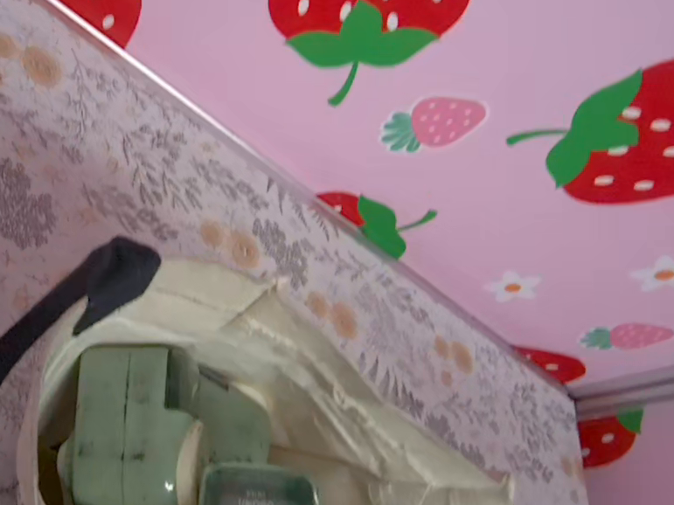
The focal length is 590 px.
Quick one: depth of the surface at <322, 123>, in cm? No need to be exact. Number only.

66

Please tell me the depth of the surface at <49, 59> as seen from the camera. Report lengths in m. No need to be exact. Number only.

0.50

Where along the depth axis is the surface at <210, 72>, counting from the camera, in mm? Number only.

608

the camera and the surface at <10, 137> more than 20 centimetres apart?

Yes.

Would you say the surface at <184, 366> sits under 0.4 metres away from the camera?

Yes.

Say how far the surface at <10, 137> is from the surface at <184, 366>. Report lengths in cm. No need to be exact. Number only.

27

